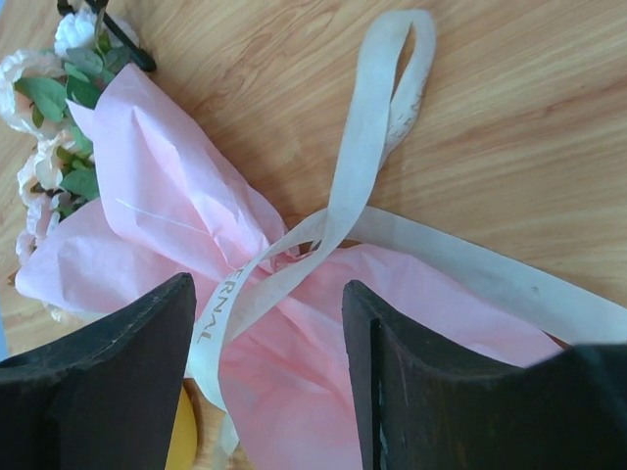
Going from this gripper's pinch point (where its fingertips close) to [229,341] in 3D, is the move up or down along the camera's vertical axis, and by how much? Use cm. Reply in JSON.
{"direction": "down", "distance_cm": 3.6}

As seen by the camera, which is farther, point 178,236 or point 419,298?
point 178,236

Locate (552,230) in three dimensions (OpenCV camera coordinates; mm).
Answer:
(111, -2, 203)

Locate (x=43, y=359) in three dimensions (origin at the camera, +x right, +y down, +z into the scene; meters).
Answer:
(-0.048, 0.022, 0.071)

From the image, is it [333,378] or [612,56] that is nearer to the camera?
[612,56]

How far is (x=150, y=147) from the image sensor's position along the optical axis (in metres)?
0.278

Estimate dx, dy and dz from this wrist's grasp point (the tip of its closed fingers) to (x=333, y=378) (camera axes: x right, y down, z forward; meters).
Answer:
(0.027, 0.060, 0.080)

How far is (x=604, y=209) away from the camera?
190 mm

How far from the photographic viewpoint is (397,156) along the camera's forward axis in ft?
0.803

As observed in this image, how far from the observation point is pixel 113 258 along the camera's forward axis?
1.068ft

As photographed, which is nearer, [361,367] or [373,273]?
[361,367]

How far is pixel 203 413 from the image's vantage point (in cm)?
37.8

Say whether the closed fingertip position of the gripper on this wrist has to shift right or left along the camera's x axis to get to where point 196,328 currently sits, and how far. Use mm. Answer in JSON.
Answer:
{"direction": "left", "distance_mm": 45}

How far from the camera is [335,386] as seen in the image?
0.228 metres

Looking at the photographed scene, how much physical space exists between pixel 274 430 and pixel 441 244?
0.429ft

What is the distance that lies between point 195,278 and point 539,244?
203mm

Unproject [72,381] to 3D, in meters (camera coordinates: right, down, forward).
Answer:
(-0.038, 0.023, 0.063)

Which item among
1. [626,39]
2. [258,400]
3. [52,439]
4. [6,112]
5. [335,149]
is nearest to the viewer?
[52,439]

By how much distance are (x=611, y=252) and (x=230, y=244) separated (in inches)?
7.56

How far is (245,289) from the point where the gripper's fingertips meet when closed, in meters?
0.083

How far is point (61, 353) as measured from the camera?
0.246 ft

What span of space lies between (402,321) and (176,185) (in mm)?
217

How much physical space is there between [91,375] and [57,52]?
39.7 centimetres

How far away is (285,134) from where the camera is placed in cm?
29.2

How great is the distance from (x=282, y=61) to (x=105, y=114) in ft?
0.427

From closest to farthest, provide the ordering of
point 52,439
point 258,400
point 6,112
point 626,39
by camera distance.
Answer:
point 52,439
point 626,39
point 258,400
point 6,112

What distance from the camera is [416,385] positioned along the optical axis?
0.214 ft
